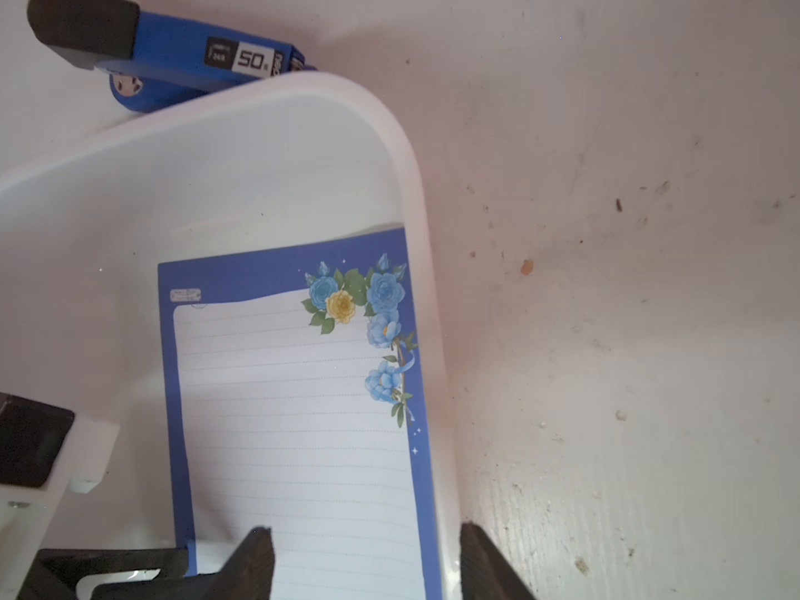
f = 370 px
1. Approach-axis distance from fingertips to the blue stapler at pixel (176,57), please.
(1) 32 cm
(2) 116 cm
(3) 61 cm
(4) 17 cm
(4)
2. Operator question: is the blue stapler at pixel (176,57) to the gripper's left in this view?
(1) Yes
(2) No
(1)
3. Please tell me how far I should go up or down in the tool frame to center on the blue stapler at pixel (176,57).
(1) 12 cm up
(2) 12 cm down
(1)
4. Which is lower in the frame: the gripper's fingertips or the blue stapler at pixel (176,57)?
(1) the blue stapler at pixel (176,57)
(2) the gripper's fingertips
(2)
